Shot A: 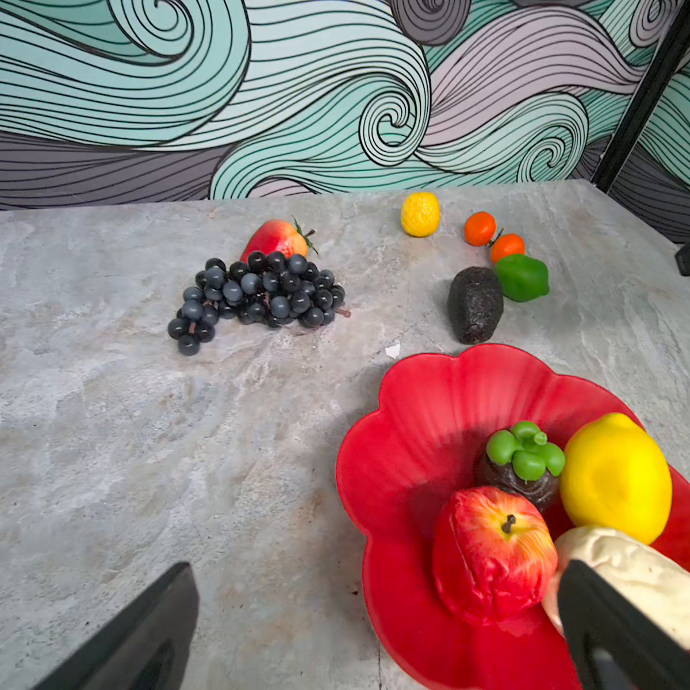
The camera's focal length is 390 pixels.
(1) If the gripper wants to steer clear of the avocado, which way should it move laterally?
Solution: left
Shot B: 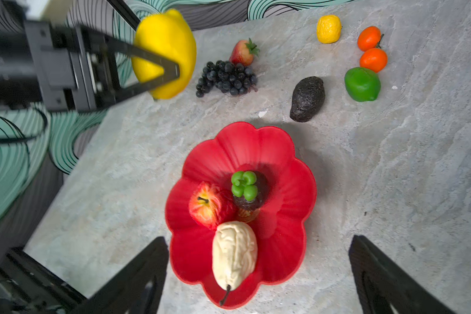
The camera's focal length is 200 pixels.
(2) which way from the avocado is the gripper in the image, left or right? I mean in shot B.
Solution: left
